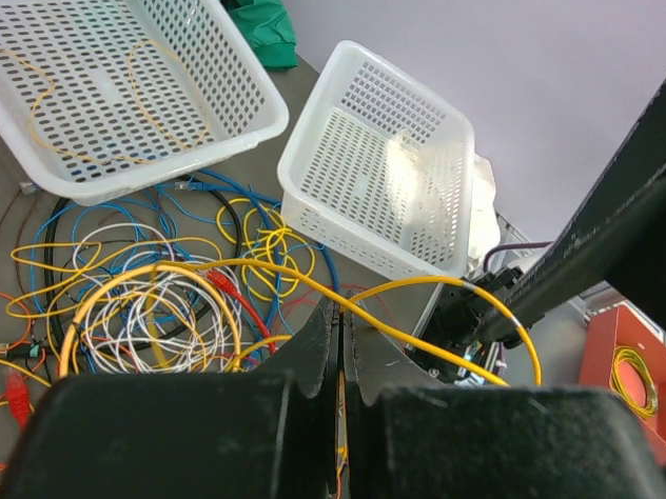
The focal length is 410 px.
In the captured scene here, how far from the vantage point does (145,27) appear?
54.8 centimetres

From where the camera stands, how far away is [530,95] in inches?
25.22

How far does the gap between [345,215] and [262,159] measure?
141 mm

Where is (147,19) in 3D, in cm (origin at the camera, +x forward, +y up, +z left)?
(54.7, 30.7, 24.8)

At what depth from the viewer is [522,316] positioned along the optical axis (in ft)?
0.516

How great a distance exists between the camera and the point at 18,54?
1.504ft

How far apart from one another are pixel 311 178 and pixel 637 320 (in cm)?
63.3

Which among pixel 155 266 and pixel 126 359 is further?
pixel 155 266

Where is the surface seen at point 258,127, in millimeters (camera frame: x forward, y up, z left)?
(495, 146, 89)

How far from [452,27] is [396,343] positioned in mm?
495

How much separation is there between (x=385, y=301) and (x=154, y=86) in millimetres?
411

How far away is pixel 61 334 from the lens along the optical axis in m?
0.367

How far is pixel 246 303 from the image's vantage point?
45.4 centimetres

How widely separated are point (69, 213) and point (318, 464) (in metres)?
0.462

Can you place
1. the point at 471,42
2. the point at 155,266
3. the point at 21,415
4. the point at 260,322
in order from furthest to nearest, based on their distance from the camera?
the point at 471,42 → the point at 260,322 → the point at 155,266 → the point at 21,415

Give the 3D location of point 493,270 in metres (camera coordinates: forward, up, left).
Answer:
(0.708, -0.036, -0.279)

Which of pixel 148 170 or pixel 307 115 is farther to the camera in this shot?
pixel 307 115

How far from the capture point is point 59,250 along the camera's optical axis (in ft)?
1.337

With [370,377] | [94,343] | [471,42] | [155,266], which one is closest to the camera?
[370,377]

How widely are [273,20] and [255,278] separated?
0.437m

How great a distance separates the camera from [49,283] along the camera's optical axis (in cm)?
38.6

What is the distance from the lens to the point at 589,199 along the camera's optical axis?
14.3cm
